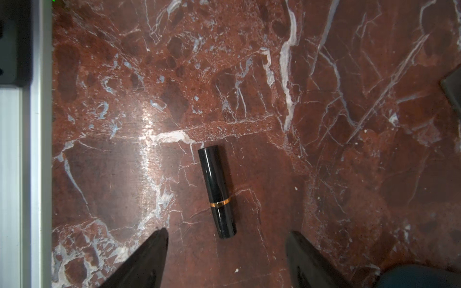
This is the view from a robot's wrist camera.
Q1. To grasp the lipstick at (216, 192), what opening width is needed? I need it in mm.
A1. 18

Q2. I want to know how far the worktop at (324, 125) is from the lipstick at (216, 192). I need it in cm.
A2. 12.6

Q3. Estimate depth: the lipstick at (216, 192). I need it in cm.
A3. 14.3

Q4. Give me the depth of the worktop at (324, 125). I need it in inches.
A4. 6.6

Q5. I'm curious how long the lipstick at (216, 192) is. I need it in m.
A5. 0.077

